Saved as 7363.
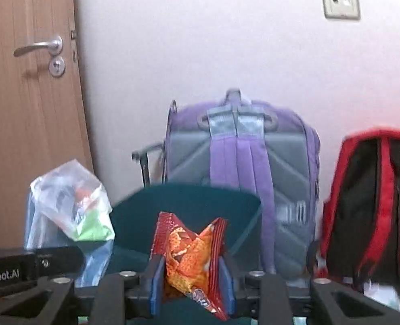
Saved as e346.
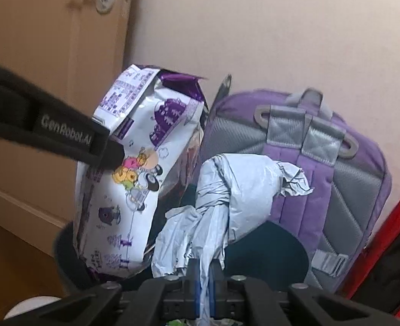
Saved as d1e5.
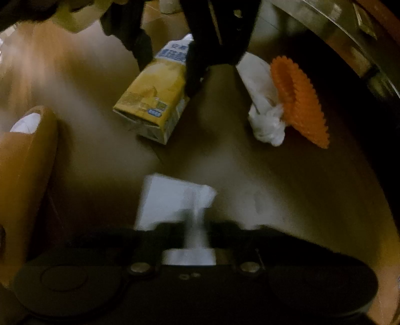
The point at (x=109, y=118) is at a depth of 8.4 inches.
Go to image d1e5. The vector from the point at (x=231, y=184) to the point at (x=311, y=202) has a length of 3.9 inches.
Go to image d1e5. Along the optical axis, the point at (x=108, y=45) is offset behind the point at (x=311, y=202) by 2.6 inches.
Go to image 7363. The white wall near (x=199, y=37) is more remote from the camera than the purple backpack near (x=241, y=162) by 6.1 inches.
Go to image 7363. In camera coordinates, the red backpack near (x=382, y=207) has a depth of 21.9 inches.
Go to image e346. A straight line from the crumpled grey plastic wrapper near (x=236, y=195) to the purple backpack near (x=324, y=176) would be 9.5 inches long.
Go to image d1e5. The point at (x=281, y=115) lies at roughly 6.9 inches from the camera.
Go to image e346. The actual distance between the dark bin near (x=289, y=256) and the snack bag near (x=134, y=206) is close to 8.4 inches.
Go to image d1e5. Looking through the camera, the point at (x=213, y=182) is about 7.5 inches away.
